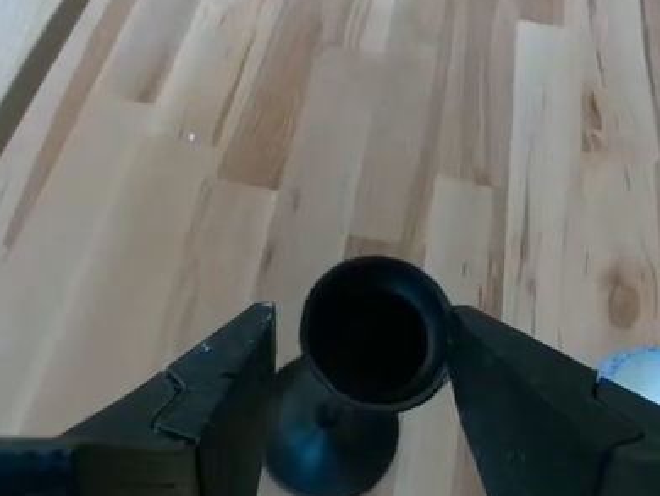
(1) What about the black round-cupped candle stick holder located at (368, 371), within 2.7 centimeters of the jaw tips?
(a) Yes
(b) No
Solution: a
